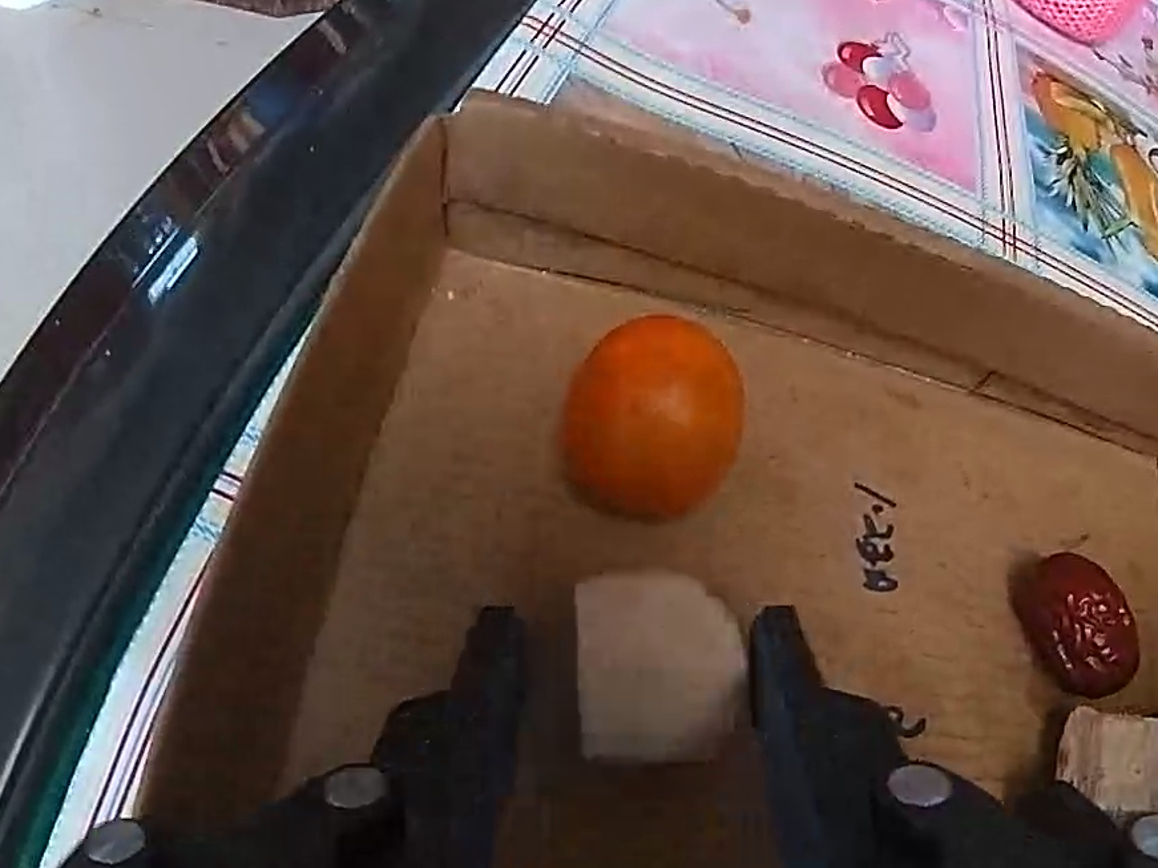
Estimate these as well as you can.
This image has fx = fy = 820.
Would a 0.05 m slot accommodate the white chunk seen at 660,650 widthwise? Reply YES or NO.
YES
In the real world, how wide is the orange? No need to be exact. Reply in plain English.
Around 0.03 m, I'd say.
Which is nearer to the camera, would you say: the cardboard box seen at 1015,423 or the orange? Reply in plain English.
Pretty sure it's the orange.
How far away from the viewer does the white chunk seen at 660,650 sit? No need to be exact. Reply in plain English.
Estimated at 0.11 m.
